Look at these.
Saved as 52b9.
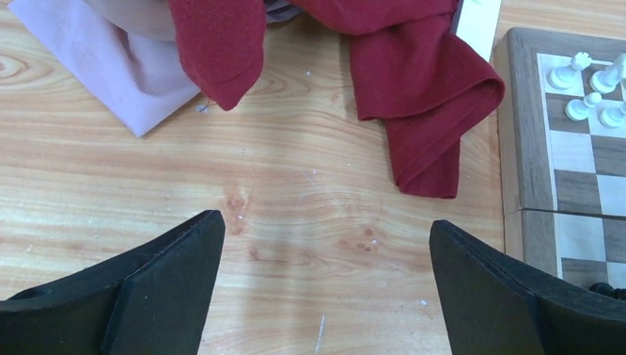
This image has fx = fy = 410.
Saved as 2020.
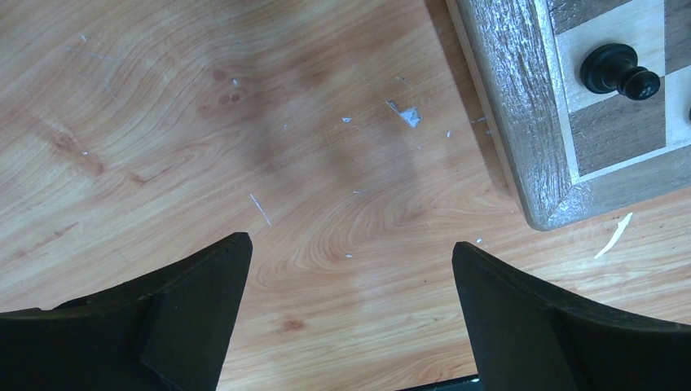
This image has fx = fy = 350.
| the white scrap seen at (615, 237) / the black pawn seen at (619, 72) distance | 4.9 inches. |
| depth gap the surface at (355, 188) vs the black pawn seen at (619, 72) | 3.0 inches. |
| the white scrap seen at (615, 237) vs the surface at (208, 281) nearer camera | The surface at (208, 281). |
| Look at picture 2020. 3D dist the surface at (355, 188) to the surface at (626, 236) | 6.0 inches. |
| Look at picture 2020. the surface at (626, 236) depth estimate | 7.6 inches. |
